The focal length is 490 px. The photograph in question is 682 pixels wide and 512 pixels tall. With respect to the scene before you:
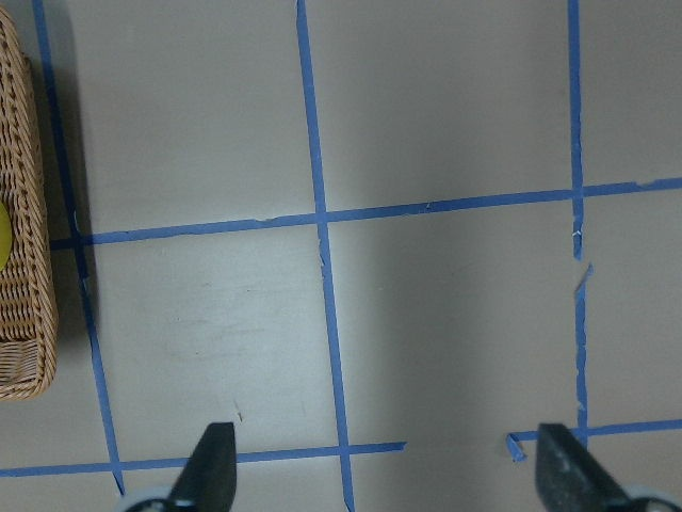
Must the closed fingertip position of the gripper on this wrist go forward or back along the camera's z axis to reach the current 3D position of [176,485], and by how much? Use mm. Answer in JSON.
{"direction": "back", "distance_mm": 47}

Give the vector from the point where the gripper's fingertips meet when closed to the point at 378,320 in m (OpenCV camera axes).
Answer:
(0.022, 0.004, 0.322)

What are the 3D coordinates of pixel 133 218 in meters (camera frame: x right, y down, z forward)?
(-0.202, -0.038, 0.474)

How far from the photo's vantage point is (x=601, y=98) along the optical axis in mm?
445

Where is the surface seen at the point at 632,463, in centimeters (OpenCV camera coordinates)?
(29.2, 20.8, 49.8)

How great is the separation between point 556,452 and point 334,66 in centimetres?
39.4

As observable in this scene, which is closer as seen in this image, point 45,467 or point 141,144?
point 141,144

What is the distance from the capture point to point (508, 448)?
496mm

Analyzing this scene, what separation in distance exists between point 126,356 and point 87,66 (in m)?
0.279

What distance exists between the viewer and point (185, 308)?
486mm

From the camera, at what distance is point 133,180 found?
46.9 centimetres

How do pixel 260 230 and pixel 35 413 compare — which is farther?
pixel 35 413

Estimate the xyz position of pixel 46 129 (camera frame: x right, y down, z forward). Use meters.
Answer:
(-0.280, -0.121, 0.464)

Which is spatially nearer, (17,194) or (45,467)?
(17,194)

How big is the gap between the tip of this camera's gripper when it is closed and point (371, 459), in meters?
0.375

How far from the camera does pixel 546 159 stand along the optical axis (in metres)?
0.454

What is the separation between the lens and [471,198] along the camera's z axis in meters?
0.462

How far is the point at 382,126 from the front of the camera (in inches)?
17.89

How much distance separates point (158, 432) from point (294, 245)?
241 millimetres

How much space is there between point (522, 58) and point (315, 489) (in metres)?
0.464

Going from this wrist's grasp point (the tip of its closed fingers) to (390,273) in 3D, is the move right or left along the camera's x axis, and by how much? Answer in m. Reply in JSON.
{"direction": "right", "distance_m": 0.032}

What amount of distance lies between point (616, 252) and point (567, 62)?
0.181m

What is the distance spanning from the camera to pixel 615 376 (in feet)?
1.588

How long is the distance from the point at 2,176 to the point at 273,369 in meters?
0.313

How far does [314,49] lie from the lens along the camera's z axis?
0.446 metres
